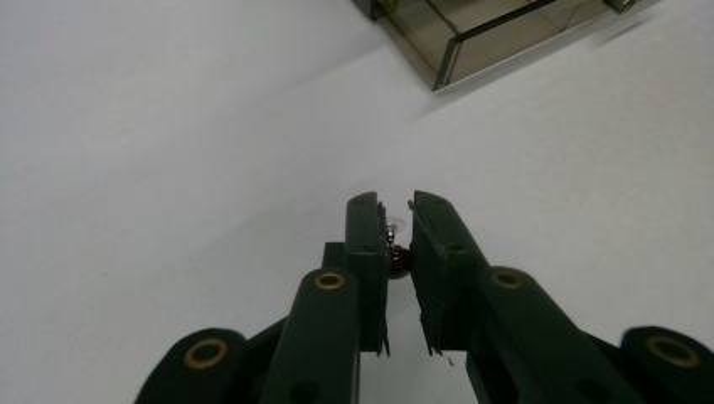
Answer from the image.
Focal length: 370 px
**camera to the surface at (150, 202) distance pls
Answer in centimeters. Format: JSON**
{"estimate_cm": 14.9}

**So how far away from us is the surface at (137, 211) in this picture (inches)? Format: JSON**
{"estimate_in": 5.8}

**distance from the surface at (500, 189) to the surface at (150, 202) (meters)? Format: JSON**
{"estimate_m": 0.145}

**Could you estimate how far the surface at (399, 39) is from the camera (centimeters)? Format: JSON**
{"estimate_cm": 18.2}

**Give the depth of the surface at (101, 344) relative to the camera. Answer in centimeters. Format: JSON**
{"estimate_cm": 12.7}

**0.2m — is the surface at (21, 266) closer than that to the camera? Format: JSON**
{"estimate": true}

